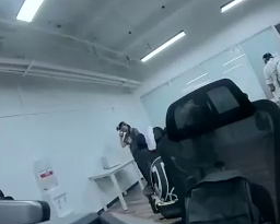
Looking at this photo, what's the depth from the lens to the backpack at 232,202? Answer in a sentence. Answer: The distance from the camera to the backpack at 232,202 is 436 millimetres.
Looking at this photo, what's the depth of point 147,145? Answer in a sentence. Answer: The distance from the camera to point 147,145 is 1844 millimetres.
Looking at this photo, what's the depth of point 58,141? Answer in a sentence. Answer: The distance from the camera to point 58,141 is 2586 millimetres.
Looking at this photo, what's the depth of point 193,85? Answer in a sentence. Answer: The distance from the camera to point 193,85 is 4665 millimetres.
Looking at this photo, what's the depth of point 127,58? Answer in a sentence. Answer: The distance from the camera to point 127,58 is 4487 millimetres.
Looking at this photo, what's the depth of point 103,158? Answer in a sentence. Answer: The distance from the camera to point 103,158 is 3218 millimetres.
